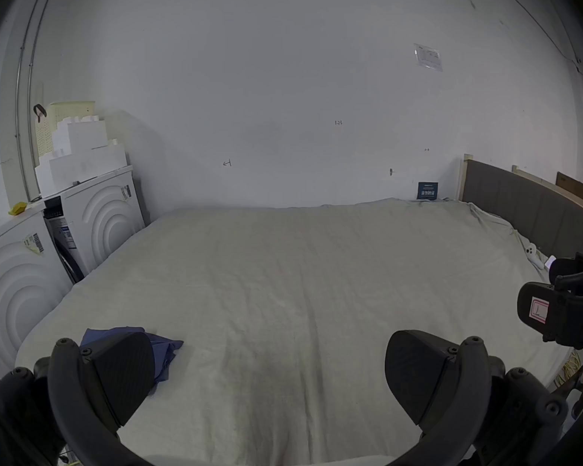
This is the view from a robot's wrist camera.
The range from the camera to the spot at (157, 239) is 81.3 centimeters.
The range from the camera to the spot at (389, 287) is 54.1 centimeters.
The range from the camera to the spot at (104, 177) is 76.2 centimeters.
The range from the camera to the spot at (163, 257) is 68.2 centimeters.
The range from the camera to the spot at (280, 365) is 35.5 centimeters.
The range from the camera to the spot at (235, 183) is 118.6 centimeters.
